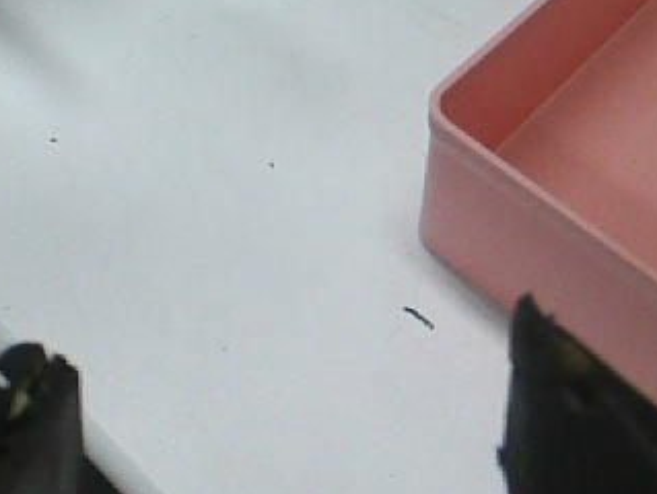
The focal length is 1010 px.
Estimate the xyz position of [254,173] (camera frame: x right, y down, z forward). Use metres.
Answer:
(-0.036, -0.035, 0.487)

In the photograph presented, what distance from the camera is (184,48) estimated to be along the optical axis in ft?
1.704

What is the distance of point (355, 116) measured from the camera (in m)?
0.508

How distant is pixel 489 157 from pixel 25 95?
24.3 cm

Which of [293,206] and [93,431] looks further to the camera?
[293,206]

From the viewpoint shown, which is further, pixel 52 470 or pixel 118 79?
pixel 118 79

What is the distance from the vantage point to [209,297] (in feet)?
1.488

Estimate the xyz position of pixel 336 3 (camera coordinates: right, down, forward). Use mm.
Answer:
(5, -133, 545)

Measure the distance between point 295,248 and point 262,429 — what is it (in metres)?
0.085

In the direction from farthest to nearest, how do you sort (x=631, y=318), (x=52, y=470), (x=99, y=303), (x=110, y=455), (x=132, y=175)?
(x=132, y=175) > (x=99, y=303) > (x=110, y=455) > (x=631, y=318) > (x=52, y=470)

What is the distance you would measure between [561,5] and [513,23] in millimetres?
38

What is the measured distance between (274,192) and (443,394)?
0.397 ft

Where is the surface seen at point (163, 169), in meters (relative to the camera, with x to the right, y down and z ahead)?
(-0.079, -0.037, 0.483)

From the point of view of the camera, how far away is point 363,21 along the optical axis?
54.0 centimetres

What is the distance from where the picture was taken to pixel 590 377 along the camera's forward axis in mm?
101

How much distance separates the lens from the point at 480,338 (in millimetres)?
457

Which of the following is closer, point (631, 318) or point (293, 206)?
point (631, 318)

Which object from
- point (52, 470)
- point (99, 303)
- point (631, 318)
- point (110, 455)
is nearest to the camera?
point (52, 470)

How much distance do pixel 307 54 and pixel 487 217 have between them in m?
0.162

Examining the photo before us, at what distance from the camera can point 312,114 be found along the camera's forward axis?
507 millimetres

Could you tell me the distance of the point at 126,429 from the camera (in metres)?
0.423

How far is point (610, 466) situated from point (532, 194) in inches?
11.70

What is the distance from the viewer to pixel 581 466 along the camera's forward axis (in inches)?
3.73
